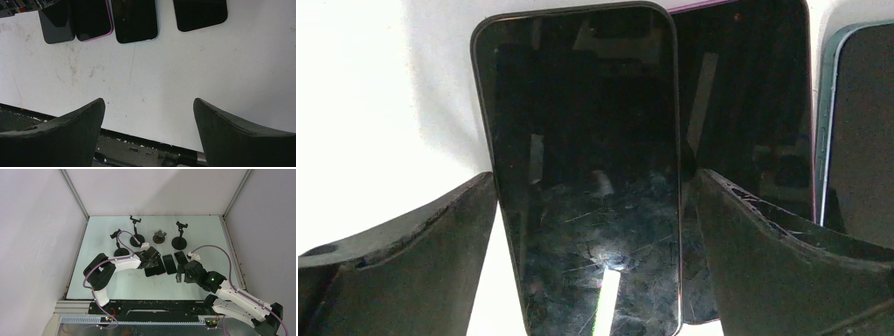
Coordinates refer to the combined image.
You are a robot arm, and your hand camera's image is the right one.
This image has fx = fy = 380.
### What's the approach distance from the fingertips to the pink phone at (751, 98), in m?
0.024 m

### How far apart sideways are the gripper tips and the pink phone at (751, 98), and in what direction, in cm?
right: 6.3 cm

